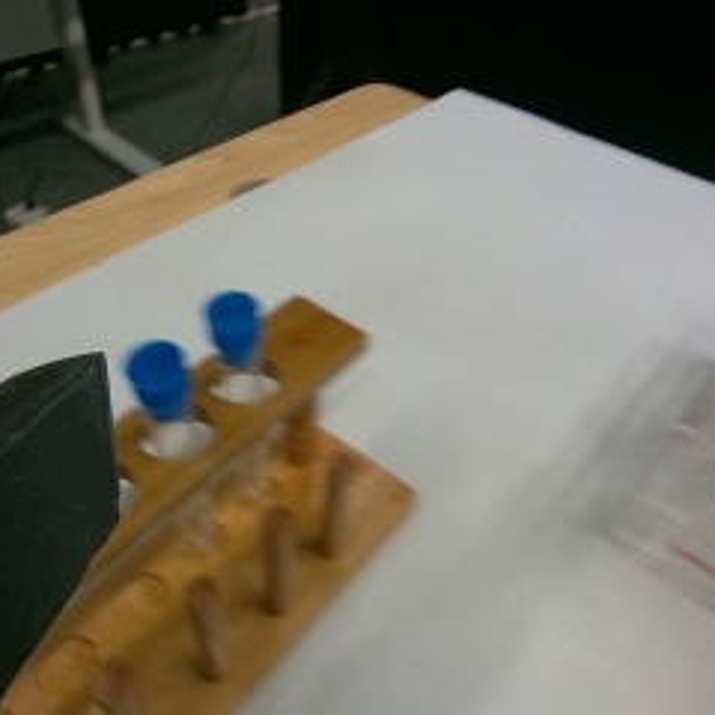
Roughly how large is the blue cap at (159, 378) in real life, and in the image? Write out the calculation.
Physical span ≈ 2.1 cm
Endpoints: (148, 342), (173, 419)
Span in pixels = √((173 - 148)² + (419 - 342)²) = 81 px
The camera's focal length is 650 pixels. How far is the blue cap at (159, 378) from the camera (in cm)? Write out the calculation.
Depth = focal length × physical span / span in pixels = 650 × 2.1 / 81 = 16.9 cm
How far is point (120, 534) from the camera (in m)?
0.173
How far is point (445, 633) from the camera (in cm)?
24.6
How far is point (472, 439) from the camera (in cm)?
31.5
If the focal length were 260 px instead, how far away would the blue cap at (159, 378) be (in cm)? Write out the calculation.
Depth = focal length × physical span / span in pixels = 260 × 2.1 / 81 = 6.7 cm
